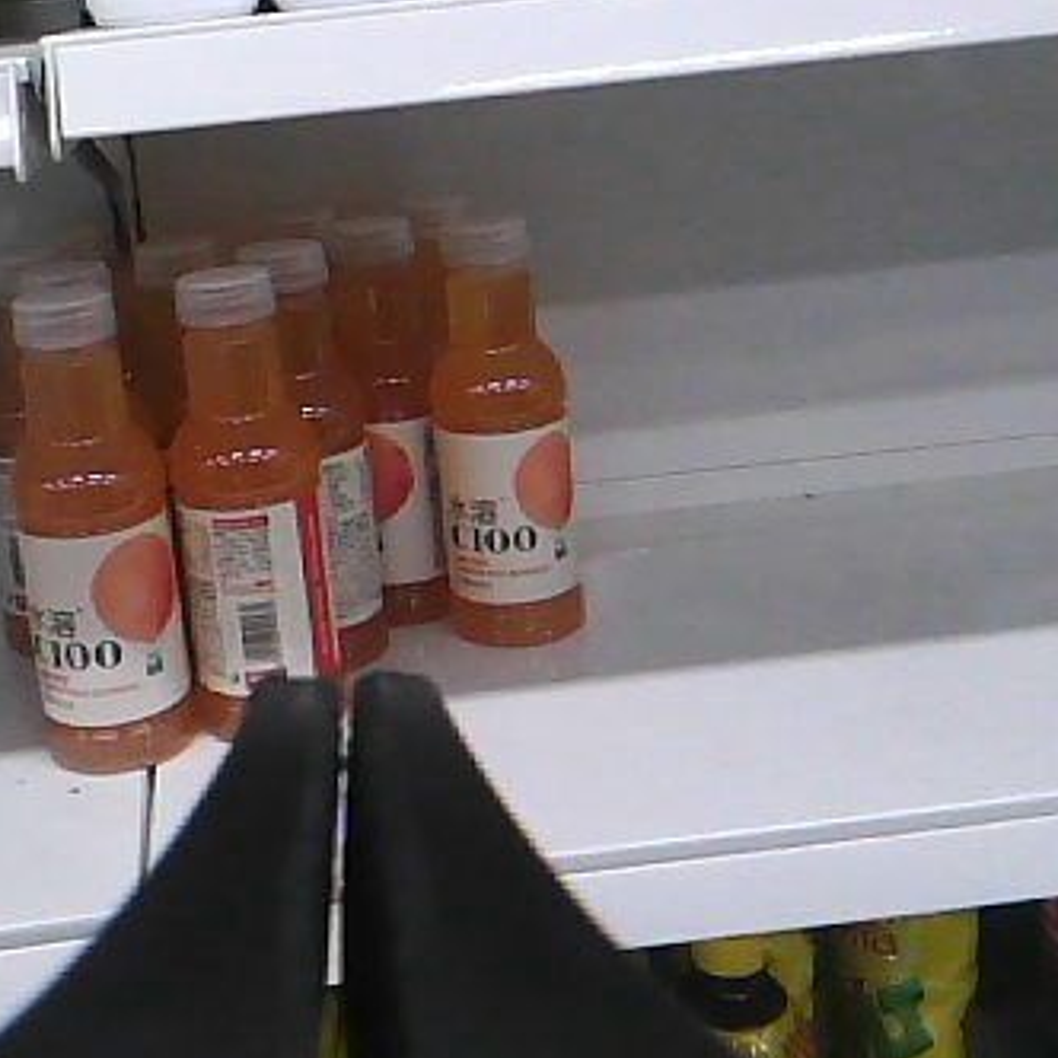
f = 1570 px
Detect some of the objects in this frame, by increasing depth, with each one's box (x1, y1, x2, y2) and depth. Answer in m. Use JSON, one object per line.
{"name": "orange juice bottle", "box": [169, 264, 341, 736], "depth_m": 0.635}
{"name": "orange juice bottle", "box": [13, 284, 198, 774], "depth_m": 0.641}
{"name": "orange juice bottle", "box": [127, 236, 214, 446], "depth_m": 0.680}
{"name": "orange juice bottle", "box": [236, 239, 389, 669], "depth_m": 0.683}
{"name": "orange juice bottle", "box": [433, 217, 586, 647], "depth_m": 0.706}
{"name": "orange juice bottle", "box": [331, 217, 449, 628], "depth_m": 0.741}
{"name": "orange juice bottle", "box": [398, 194, 465, 357], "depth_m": 0.791}

